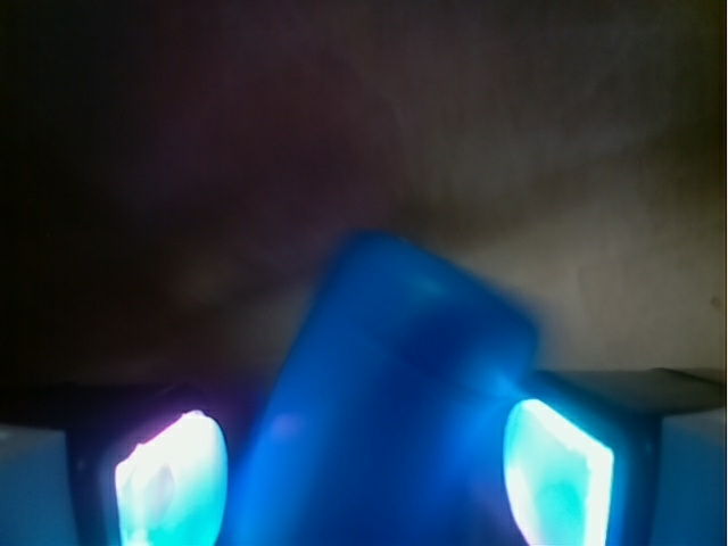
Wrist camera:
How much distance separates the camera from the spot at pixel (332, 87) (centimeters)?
The spot at pixel (332, 87) sits about 8.6cm away.
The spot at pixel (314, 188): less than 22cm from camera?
Yep
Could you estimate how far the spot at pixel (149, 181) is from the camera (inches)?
It's about 3.7in away.
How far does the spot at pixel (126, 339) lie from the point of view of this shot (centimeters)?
9.4cm from the camera.
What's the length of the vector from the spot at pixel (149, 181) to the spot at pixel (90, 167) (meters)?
Roughly 0.017m in a straight line.
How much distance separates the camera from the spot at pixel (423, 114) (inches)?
Roughly 3.4in from the viewpoint.
